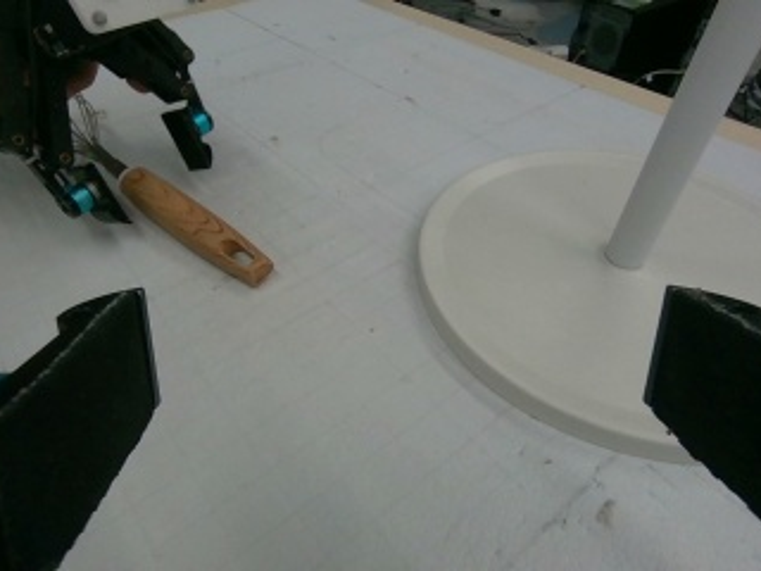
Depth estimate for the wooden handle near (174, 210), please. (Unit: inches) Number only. 11.3
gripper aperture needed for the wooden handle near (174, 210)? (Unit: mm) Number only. 21
